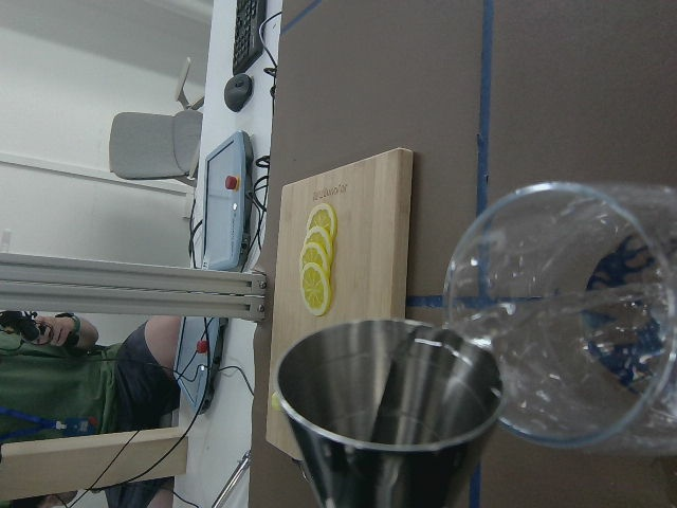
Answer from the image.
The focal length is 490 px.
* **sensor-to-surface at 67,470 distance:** 1.09 metres
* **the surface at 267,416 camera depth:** 0.66 metres
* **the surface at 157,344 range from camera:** 1.41 metres
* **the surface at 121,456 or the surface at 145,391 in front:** The surface at 121,456
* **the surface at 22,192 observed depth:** 2.24 metres
